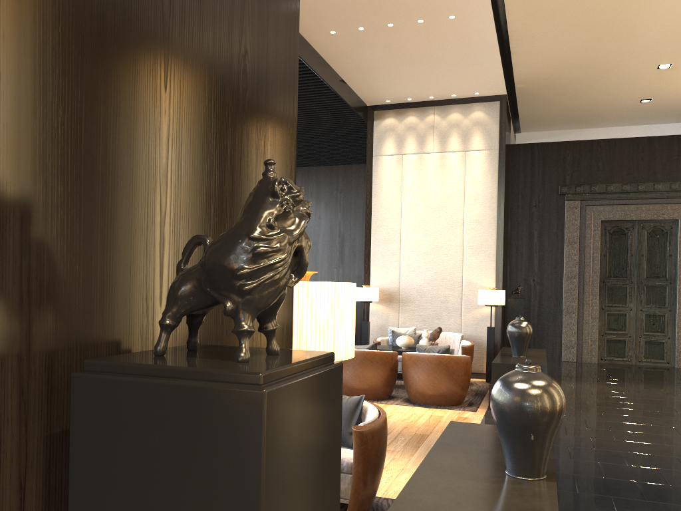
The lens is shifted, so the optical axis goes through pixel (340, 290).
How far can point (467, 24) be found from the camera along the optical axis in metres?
6.37

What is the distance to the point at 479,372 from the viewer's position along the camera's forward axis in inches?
344

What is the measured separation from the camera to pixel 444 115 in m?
8.91

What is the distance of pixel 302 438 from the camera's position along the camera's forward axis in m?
0.67

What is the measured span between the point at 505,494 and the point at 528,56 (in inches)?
272

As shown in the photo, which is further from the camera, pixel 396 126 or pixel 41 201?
pixel 396 126

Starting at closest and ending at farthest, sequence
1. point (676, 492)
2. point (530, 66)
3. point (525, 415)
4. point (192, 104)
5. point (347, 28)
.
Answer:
1. point (192, 104)
2. point (525, 415)
3. point (676, 492)
4. point (347, 28)
5. point (530, 66)

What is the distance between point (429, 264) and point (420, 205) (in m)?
0.92

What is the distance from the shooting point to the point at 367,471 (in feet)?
10.5

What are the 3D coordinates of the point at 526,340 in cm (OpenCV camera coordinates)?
(222, 60, 702)

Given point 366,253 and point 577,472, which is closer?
point 577,472

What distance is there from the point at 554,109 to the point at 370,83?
11.8 feet

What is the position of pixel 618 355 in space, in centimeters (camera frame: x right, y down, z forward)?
(521, 122, 1101)

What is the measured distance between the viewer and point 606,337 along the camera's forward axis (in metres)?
11.1

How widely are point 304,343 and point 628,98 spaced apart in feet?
31.5

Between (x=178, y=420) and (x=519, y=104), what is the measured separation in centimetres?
1016

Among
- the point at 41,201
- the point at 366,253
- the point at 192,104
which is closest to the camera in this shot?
the point at 41,201

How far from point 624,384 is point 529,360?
22.4ft

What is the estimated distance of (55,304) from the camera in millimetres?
696

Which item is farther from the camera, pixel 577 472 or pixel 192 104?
pixel 577 472

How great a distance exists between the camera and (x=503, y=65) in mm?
7793

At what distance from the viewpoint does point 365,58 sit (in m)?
7.39

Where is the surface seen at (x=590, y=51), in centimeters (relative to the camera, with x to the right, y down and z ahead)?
(320, -305, 752)
